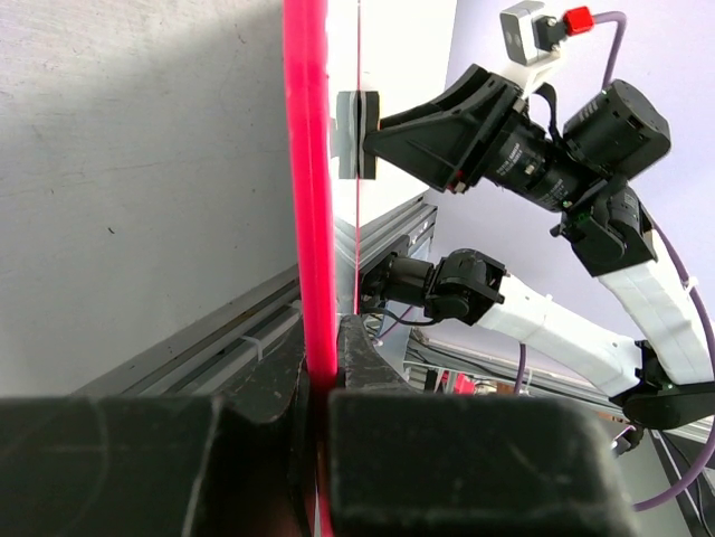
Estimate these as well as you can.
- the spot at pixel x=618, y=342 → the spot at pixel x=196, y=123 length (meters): 0.531
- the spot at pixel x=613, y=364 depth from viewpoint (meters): 0.514
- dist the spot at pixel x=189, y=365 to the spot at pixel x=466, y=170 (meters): 0.269
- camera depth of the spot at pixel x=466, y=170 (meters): 0.378
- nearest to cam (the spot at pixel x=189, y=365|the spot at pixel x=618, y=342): spot at pixel x=189, y=365
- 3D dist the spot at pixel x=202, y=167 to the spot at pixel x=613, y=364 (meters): 0.509
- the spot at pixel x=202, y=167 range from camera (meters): 0.232
